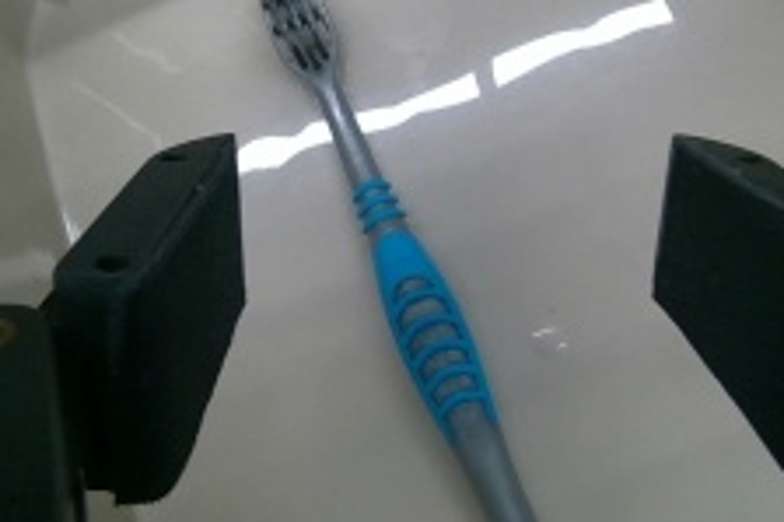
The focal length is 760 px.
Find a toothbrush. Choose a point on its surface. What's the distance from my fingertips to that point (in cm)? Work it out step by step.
Where the fingertips would meet: pixel (472, 226), depth ≈ 11.2 cm
Toothbrush: pixel (425, 317), depth ≈ 13.8 cm
Ahead = object depth - fingertip depth = 13.8 - 11.2 = 2.6 cm
Right of the fingertips ≈ -0.6 cm
Down from the fingertips ≈ 1.8 cm
Straight-line distance = √(ahead² + right² + down²) = √(2.6² + (-0.6)² + 1.8²) = 3.2 cm
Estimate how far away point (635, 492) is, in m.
0.138
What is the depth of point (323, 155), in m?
0.161
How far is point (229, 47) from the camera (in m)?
0.170
